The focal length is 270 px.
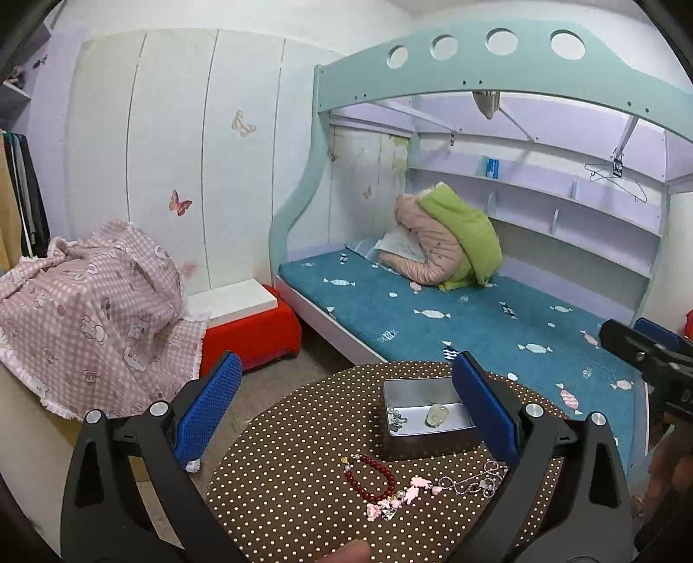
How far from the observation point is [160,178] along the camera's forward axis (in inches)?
38.12

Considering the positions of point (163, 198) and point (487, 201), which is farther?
point (487, 201)

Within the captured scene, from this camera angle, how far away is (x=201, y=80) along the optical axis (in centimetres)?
87.9

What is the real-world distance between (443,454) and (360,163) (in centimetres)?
171.6

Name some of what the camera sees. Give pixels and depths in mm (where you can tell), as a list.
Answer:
- red stool (251, 334): 1200 mm
- brown polka-dot table (282, 468): 265 mm
- grey metal tin (392, 436): 256 mm
- silver chain necklace (474, 479)
- teal blanket (477, 321): 1096 mm
- pink charm bracelet (401, 496)

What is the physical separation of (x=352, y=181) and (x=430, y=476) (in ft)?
5.55

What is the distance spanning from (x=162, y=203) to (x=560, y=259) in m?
2.22

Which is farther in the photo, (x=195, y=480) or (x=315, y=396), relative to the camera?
(x=195, y=480)

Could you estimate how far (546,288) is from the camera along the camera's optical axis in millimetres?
1347

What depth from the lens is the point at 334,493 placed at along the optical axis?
9.36 inches

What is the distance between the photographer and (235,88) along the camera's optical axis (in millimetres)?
1009

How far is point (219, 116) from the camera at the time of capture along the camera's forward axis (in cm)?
103.2

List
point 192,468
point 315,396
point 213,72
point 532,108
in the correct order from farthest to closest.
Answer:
point 532,108 > point 213,72 > point 192,468 > point 315,396

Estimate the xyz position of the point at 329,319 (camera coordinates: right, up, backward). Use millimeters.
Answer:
(-74, -177, -1153)

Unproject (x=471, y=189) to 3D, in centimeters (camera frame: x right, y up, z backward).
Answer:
(84.8, 61.1, -160.3)

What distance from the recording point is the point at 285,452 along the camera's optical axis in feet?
0.95

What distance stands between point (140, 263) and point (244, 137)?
2.655 feet

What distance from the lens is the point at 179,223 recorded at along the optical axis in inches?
44.03
